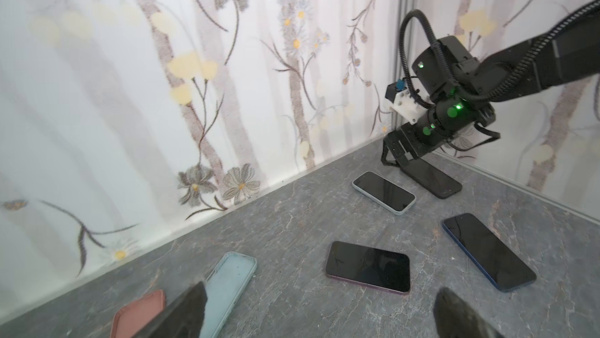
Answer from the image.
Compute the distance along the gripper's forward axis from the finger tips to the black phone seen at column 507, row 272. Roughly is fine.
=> 0.20 metres
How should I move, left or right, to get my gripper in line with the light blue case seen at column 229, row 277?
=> left
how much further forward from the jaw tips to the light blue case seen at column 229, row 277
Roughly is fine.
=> 0.24 metres
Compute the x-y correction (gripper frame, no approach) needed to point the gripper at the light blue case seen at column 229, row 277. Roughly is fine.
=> left: 0.16 metres and down: 0.28 metres
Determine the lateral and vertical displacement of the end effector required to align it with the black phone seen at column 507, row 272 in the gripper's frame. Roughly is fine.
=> right: 0.32 metres and down: 0.24 metres
